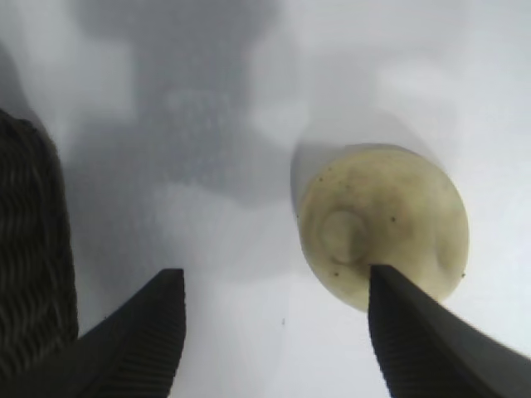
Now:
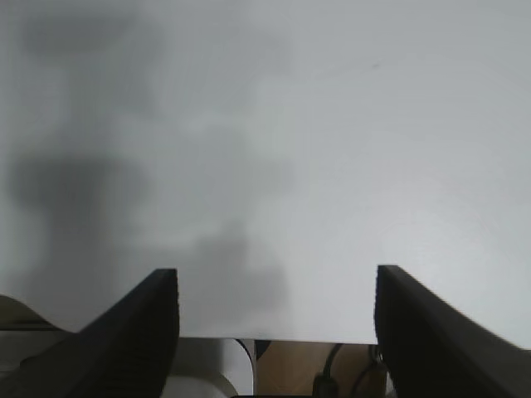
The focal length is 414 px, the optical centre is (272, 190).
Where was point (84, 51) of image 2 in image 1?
out of view
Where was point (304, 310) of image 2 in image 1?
out of view
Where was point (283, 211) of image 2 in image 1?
out of view
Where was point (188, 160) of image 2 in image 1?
out of view
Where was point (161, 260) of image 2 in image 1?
out of view
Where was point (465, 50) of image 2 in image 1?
out of view
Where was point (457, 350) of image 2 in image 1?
on the gripper
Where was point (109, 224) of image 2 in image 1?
out of view
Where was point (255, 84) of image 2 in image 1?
out of view
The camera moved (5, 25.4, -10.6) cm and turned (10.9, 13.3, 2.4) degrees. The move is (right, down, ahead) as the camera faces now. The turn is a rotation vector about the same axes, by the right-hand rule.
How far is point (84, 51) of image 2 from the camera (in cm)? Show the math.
In image 1: out of view, so can't triangulate
Depth by eye: about 28.3 cm
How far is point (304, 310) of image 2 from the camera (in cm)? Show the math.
In image 1: out of view, so can't triangulate
Depth by eye: about 27.3 cm
